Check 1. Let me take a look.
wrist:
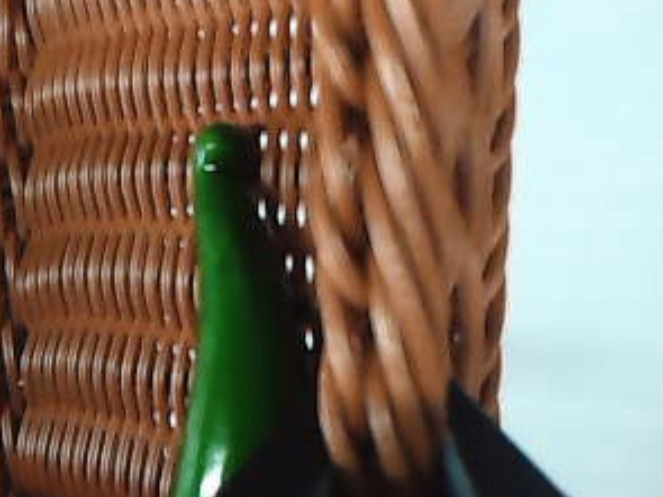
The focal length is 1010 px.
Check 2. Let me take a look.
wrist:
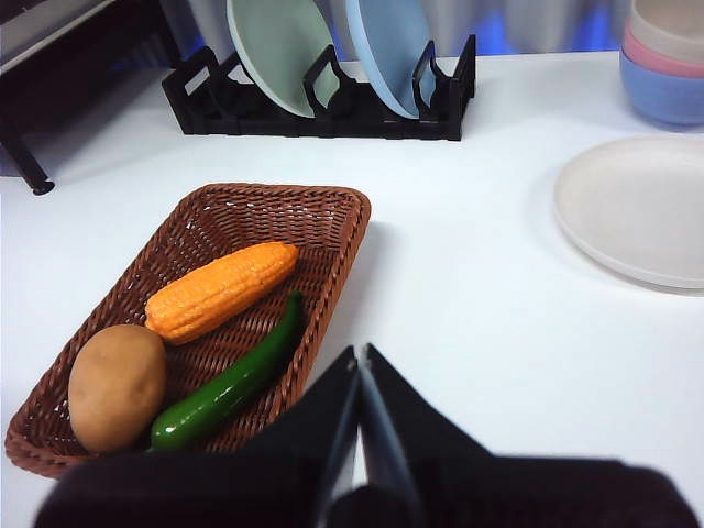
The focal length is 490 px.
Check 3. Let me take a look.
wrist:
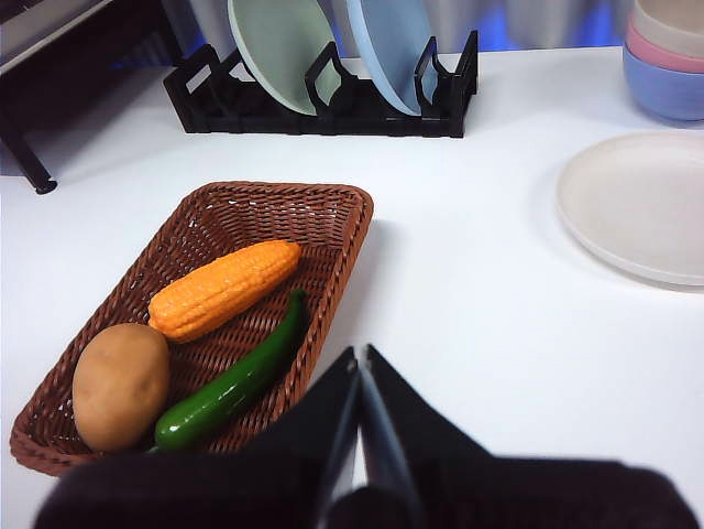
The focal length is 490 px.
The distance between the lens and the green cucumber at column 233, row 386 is 345 mm.
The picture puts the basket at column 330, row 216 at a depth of 464 mm.
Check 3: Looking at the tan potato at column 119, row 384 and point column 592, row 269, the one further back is point column 592, row 269.
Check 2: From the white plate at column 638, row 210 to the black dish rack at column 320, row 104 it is 381 mm.
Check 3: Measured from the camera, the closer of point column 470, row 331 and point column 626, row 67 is point column 470, row 331.
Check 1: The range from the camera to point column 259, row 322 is 168 mm.
